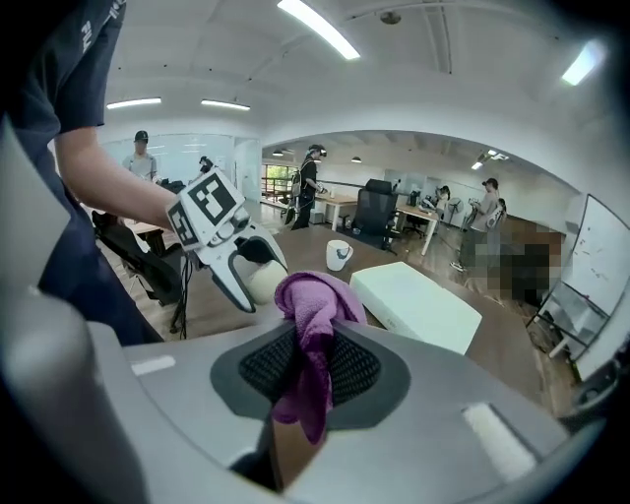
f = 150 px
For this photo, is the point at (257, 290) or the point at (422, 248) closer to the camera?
That's the point at (257, 290).
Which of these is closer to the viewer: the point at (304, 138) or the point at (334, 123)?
The point at (334, 123), it seems.
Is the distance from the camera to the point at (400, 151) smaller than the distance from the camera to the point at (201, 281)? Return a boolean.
false
